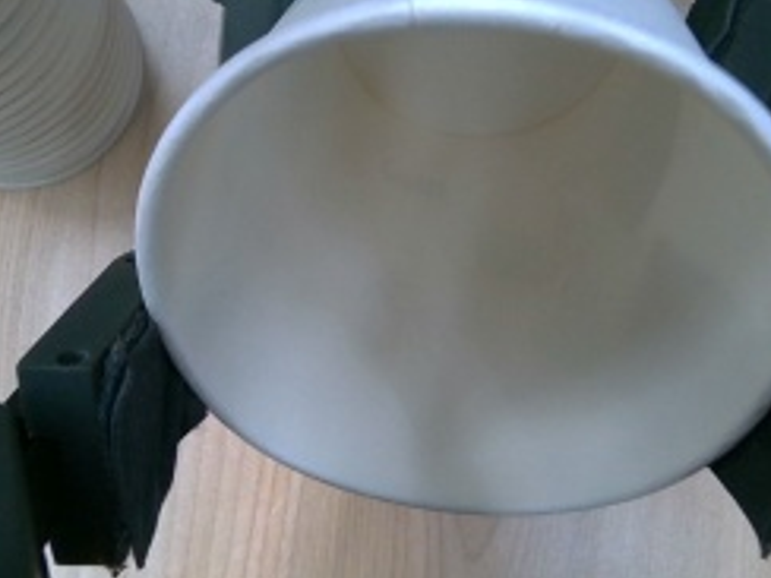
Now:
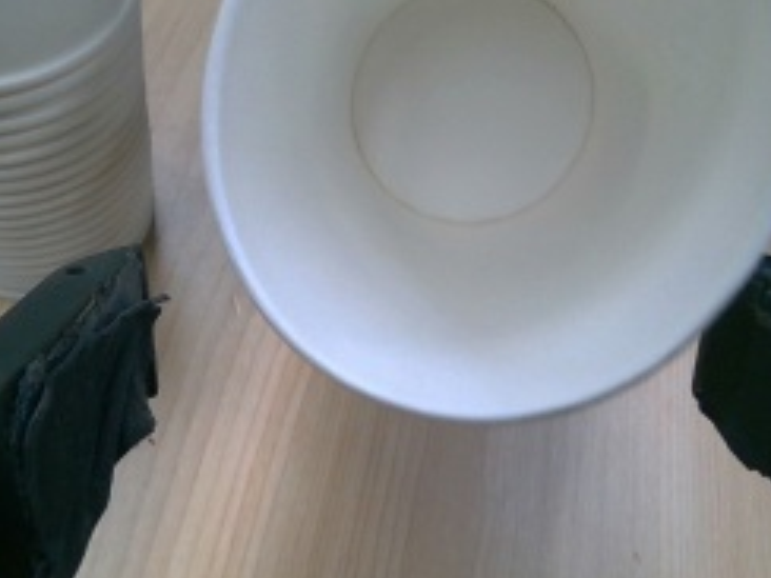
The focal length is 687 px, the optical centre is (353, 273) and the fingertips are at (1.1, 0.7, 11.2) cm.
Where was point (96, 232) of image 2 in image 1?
[75, 116]
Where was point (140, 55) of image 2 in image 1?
out of view
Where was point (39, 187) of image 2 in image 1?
out of view
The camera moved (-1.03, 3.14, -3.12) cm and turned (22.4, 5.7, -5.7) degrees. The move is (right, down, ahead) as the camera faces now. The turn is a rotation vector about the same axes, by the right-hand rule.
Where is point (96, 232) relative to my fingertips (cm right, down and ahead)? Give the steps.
In image 1: (75, 116)
Lens distortion: small
Without the rotation = (75, 116) rotated by (-22.4, -5.7, 5.7) degrees = (2, 356)
Shift in y = 356 - 232 = 124 px
Pixels from centre = 356 - 273 = 83 px
Depth = (focal length · move down - pixels from centre · move ahead) / shift = (687 · 3.14 - 83 · (-3.12)) / 124 = (2157.18 - (-258.96)) / 124 = 2416.14 / 124 = 19.5 cm
Right of the camera = (x - centre x) · depth / focal length = (96 - 353) · 19.5 / 687 = -7.3 cm
Down from the camera = (y - centre y) · depth / focal length = (232 - 273) · 19.5 / 687 = -1.2 cm
Offset = (right, down, depth) - fingertips = (-7.3, -1.2, 19.5) - (1.1, 0.7, 11.2) = (-8.4, -1.9, 8.3) cm
Would closing now pinch that exact spot? no
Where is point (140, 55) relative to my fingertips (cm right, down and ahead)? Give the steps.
In image 1: out of view, so can't triangulate
Depth ≈ 17.1 cm
Right of the camera = (x - centre x) · depth / focal length = (140 - 353) · 17.1 / 687 = -5.3 cm
Down from the camera = (y - centre y) · depth / focal length = (55 - 273) · 17.1 / 687 = -5.4 cm
Offset = (right, down, depth) - fingertips = (-5.3, -5.4, 17.1) - (1.1, 0.7, 11.2) = (-6.4, -6.1, 5.9) cm
Would closing now pinch that exact spot? no
